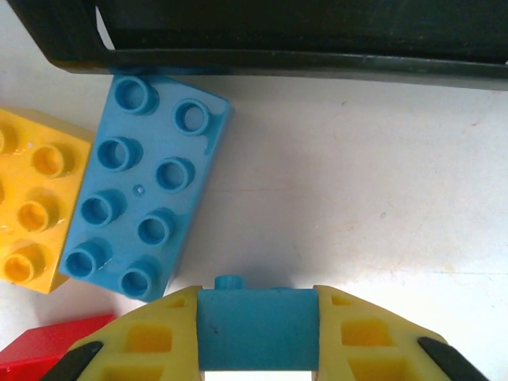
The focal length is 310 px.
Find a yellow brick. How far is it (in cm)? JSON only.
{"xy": [44, 150], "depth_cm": 8.4}
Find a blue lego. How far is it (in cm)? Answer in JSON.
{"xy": [163, 126], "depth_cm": 8.4}
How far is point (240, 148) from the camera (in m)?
0.104
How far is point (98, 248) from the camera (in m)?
0.088
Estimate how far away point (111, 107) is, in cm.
8.3
